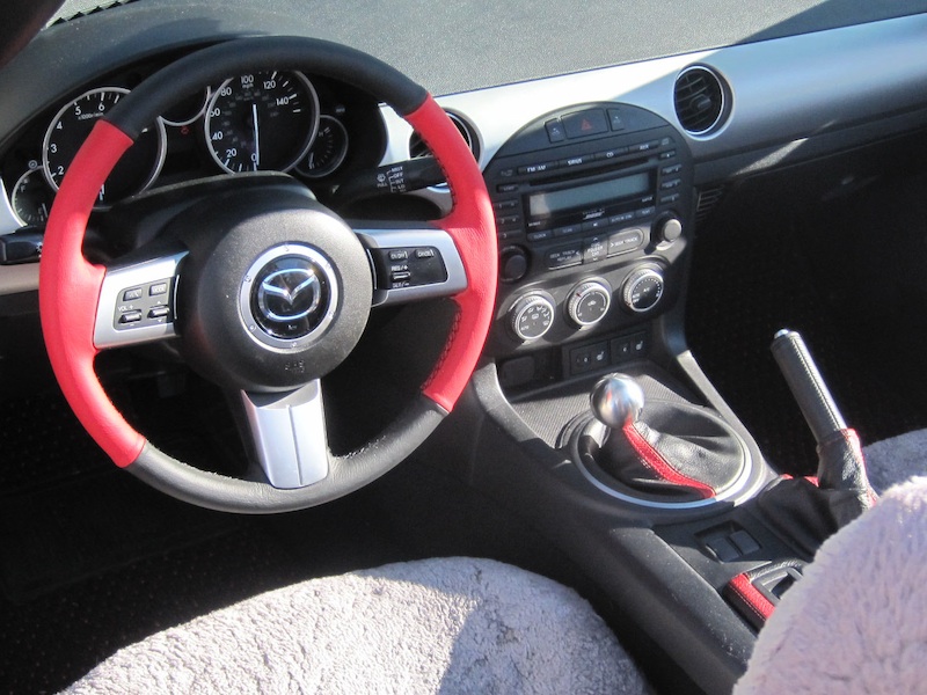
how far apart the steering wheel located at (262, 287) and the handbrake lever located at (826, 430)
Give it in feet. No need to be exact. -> around 2 feet
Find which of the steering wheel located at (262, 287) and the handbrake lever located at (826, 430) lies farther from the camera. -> the handbrake lever
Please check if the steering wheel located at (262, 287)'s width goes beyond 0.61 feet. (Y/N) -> Y
